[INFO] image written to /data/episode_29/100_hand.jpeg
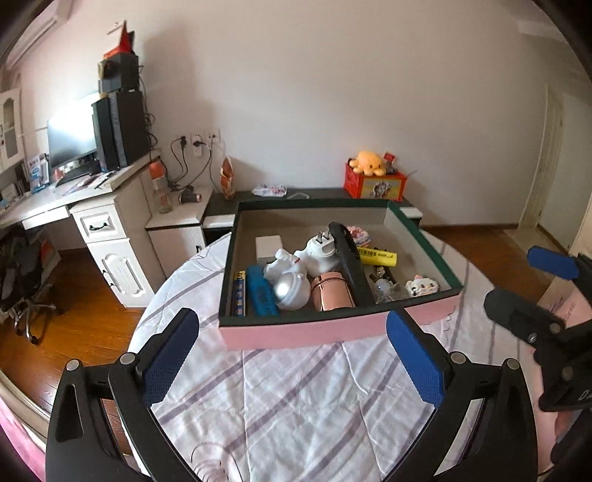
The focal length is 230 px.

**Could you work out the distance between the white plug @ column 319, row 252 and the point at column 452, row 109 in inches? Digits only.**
66.0

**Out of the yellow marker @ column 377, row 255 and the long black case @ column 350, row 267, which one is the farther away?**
yellow marker

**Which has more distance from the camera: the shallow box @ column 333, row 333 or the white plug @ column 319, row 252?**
white plug

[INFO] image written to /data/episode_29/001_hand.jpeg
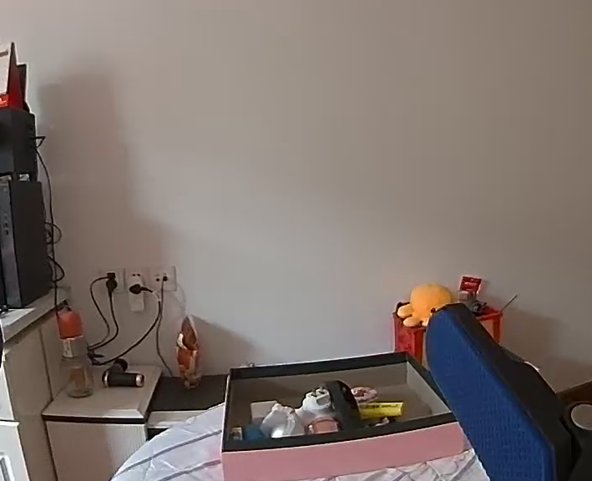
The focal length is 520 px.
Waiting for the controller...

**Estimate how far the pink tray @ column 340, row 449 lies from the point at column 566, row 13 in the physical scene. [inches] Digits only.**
78.4

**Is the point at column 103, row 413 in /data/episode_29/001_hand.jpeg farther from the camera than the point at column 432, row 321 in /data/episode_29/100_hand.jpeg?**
yes

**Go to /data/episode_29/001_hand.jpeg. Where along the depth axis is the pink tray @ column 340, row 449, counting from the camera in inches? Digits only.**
21.4

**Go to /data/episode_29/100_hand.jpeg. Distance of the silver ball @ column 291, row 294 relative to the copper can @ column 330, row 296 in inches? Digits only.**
1.6

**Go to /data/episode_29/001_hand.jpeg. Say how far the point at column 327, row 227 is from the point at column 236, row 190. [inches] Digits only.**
12.8

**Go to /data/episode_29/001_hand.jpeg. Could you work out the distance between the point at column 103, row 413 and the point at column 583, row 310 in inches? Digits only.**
70.7

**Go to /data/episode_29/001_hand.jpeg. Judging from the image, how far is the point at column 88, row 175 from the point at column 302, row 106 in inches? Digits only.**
29.4

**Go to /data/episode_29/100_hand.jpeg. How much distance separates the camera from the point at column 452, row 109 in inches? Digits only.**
43.2

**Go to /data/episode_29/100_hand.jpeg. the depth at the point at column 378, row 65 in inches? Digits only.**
36.9

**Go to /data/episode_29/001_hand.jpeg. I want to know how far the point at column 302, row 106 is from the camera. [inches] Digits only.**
65.4

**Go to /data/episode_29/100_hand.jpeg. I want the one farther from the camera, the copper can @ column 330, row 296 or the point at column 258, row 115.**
point at column 258, row 115

